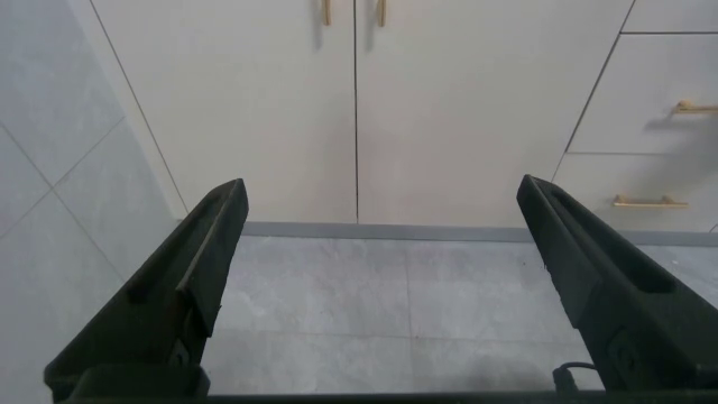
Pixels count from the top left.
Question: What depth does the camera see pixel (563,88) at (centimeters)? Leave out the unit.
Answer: 65

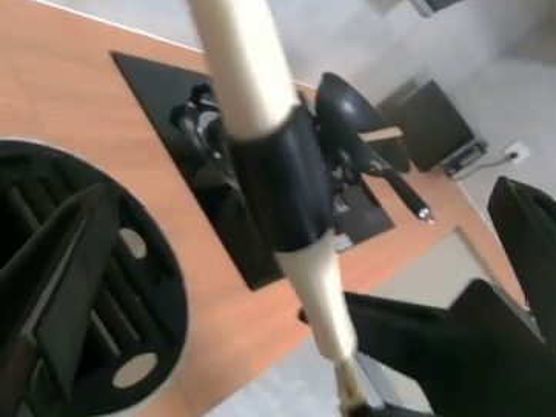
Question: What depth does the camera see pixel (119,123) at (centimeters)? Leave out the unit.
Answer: 72

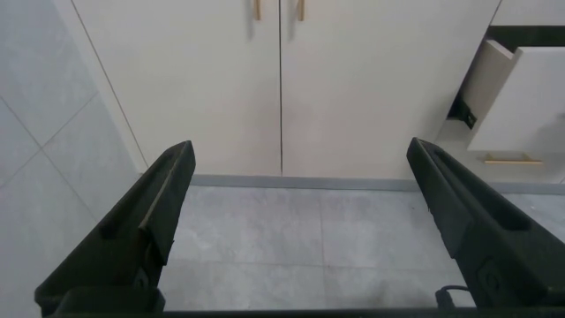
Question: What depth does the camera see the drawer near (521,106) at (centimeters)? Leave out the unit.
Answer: 58

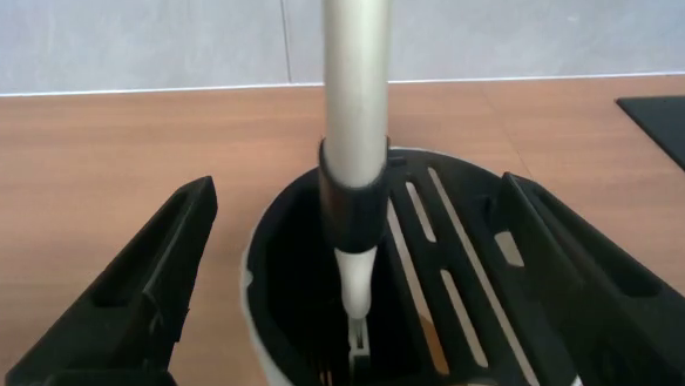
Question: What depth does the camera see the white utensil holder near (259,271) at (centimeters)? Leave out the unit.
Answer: 17

